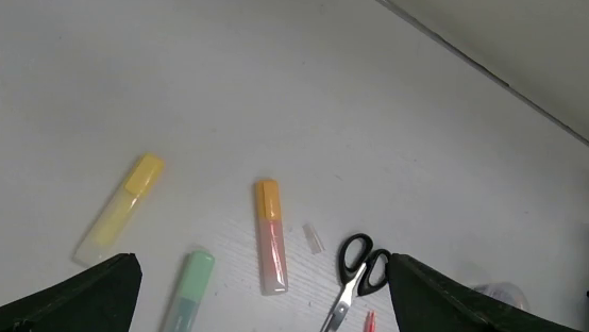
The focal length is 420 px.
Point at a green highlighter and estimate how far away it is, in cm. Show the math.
Location: (182, 316)
Edges: (167, 311), (194, 320)
Span in pixels = √((194 − 167)² + (320 − 311)²) = 28 px
Real span ≈ 2.5 cm
Depth = focal length × real span / span in pixels = 420 × 2.5 / 28 = 37.5 cm
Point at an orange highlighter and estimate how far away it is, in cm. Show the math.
Location: (271, 234)
Edges: (265, 179), (275, 294)
Span in pixels = √((275 − 265)² + (294 − 179)²) = 115 px
Real span ≈ 11.7 cm
Depth = focal length × real span / span in pixels = 420 × 11.7 / 115 = 42.7 cm
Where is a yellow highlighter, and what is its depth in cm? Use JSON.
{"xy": [119, 210], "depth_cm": 37.8}
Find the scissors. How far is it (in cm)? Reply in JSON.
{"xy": [350, 296], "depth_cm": 44.1}
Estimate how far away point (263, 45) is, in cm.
48.6
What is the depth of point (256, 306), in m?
0.408
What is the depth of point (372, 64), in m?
0.537
